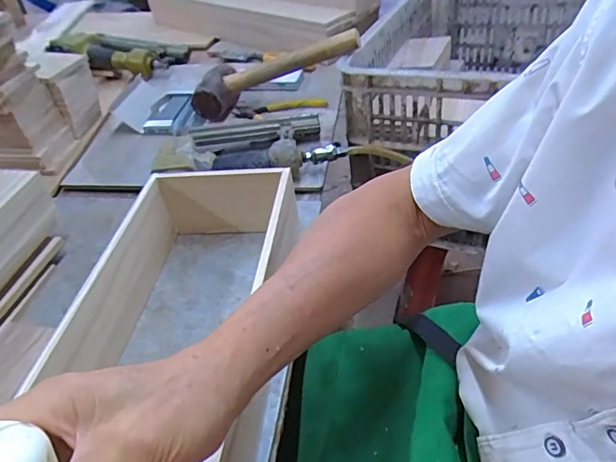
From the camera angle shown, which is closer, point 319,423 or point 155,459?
point 155,459

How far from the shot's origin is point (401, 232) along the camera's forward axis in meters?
0.346

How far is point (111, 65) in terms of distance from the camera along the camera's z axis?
952 millimetres

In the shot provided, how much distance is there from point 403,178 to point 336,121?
41.8 centimetres

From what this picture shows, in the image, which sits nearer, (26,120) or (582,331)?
(582,331)

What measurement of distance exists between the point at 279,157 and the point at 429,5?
67.3cm

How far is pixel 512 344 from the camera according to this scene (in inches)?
10.72

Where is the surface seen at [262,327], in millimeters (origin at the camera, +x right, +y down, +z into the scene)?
(-25, 53, 260)

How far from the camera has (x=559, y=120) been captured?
0.798 feet

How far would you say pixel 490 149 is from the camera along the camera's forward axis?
29.9cm

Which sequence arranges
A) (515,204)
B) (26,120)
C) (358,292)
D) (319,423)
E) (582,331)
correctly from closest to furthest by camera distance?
(582,331) < (515,204) < (358,292) < (319,423) < (26,120)

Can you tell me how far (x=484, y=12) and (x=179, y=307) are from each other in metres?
0.969

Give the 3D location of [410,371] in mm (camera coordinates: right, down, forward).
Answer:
(102, 141, 474)

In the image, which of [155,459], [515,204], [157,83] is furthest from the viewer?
[157,83]

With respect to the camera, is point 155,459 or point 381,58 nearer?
point 155,459

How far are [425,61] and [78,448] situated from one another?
822 millimetres

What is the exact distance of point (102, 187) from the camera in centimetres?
70.5

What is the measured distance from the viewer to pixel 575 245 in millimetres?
258

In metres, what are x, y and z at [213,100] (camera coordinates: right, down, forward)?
(-0.155, -0.214, 0.775)

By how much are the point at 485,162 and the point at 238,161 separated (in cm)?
40.7

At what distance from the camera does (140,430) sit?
0.614 ft

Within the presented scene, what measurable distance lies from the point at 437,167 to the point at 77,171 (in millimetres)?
598

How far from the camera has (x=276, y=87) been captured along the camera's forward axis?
2.706 feet
